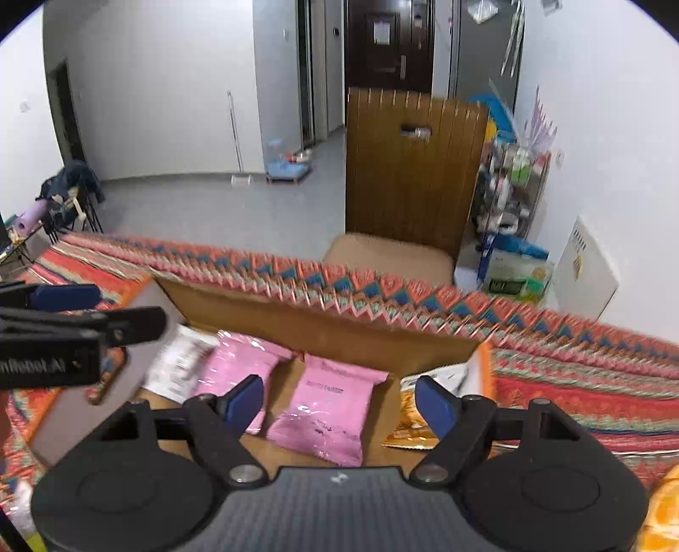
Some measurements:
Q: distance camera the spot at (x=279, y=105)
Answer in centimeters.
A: ~237.8 centimeters
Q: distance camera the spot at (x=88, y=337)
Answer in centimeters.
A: ~9.2 centimeters
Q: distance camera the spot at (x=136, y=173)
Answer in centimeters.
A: ~278.6 centimeters
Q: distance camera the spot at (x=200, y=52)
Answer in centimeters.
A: ~176.8 centimeters
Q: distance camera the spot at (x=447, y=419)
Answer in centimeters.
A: ~9.3 centimeters
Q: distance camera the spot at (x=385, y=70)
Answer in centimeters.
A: ~329.2 centimeters
